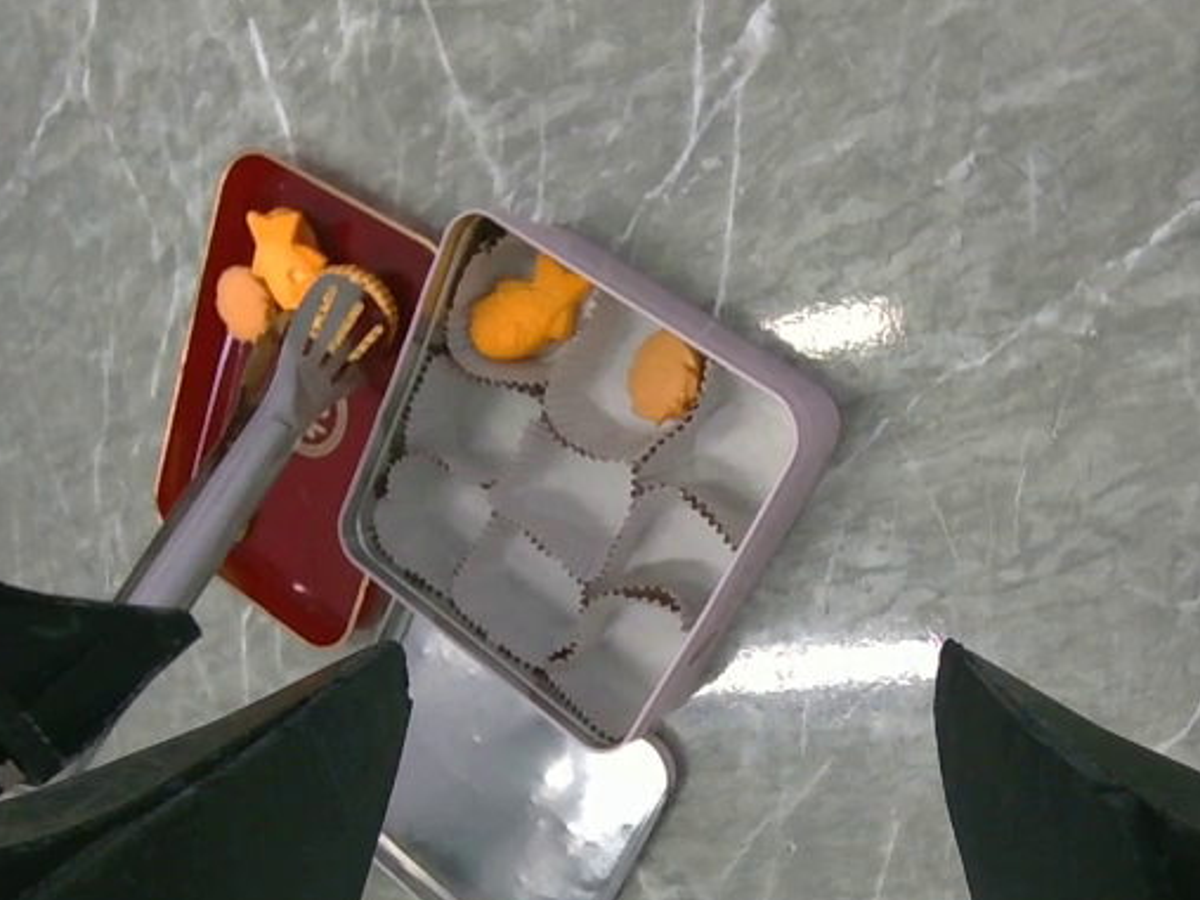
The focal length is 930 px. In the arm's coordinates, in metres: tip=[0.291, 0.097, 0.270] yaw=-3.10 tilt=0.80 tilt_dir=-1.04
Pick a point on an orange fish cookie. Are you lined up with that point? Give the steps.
Orange fish cookie: at (525, 315)
Going straight down, the gripper lands at: (965, 489)
Gap right in the image ≈ -0.194 m
Gap up in the image ≈ 0.073 m
Image right, in the arm's axes = (cos(yaw), sin(yaw)) = (cos(-3.10), sin(-3.10)) = (-0.999, -0.042)
Image up, in the arm's axes = (-sin(yaw), cos(yaw)) = (0.042, -0.999)
Move = gap right × image right + gap up × image up = -0.194 × (-0.999, -0.042) + 0.073 × (0.042, -0.999) = (0.197, -0.065) m
Goal = tip + move = (0.291, 0.097) + (0.197, -0.065) = (0.488, 0.032) m
Length of the move = √(0.197² + (-0.065)²) = 0.207 m
Lined up (within 0.02 m)? 0.207 ≥ 0.02, so no
